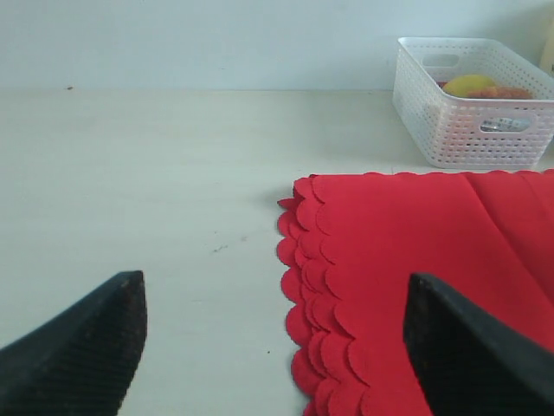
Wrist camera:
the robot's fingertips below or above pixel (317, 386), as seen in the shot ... above
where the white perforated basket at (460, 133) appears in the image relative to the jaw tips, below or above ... above
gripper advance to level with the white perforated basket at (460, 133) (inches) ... 13.8
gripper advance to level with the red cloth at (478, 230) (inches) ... 9.8
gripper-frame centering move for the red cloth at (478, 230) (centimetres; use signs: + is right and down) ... (18.1, 9.8)
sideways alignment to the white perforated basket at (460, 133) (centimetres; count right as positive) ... 19.7
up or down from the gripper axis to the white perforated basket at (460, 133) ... down
